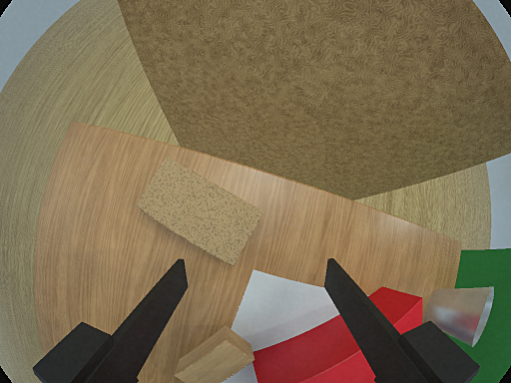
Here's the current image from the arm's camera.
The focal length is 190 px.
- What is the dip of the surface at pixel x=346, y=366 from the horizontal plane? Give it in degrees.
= 1
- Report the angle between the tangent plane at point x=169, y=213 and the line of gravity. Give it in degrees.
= 90
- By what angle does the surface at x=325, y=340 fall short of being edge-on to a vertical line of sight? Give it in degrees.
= 0
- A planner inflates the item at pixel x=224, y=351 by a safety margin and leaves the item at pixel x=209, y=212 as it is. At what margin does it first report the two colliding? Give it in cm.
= 5.7
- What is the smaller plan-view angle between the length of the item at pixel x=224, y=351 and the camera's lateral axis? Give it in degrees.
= 44
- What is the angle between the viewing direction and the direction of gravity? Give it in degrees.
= 14
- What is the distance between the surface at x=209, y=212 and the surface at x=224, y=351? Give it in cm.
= 10.6
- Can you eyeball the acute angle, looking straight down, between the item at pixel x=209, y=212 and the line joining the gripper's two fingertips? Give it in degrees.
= 29
